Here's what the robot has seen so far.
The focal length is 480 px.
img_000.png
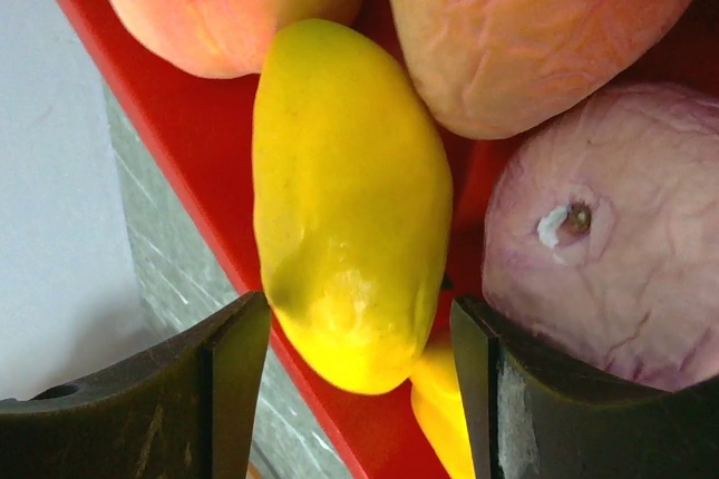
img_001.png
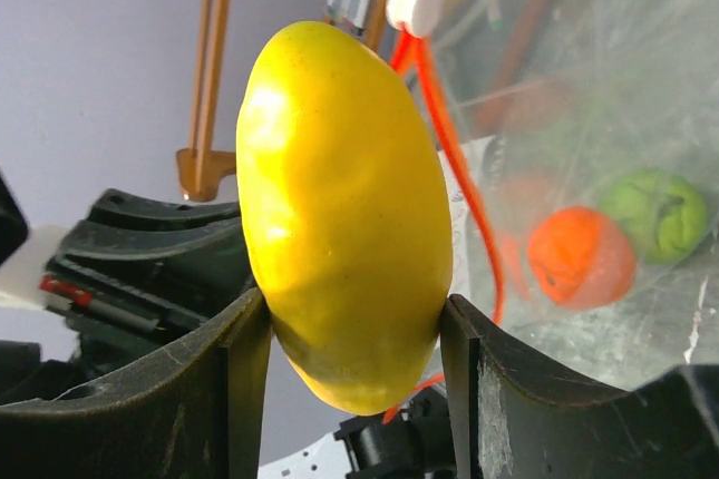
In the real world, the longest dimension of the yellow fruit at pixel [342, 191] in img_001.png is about 10.6 centimeters.
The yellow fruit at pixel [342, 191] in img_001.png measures 4.8 centimeters across.
